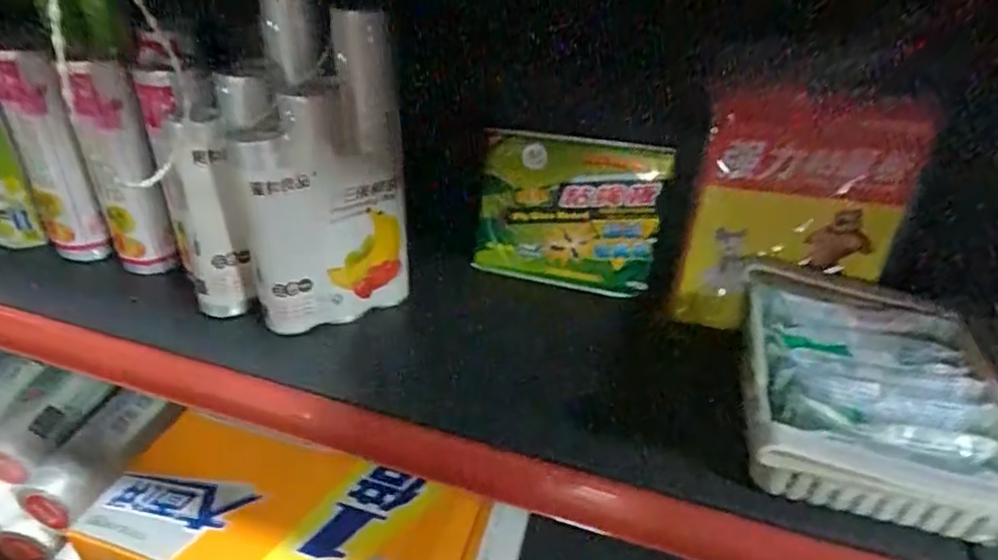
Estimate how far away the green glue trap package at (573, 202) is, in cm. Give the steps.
Edges: (479, 202), (660, 224)
Physical span: about 17.6 cm
Span in the image = sqrt((660 - 479)^2 + (224 - 202)^2) = 182 px
Focal length: about 630 px
Depth = focal length * physical span / span in the image = 630 * 17.6 / 182 = 60.9 cm
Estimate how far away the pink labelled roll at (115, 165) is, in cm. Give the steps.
Edges: (90, 60), (149, 274)
Physical span: about 20.7 cm
Span in the image = sqrt((149 - 90)^2 + (274 - 60)^2) = 222 px
Depth = focal length * physical span / span in the image = 630 * 20.7 / 222 = 58.7 cm
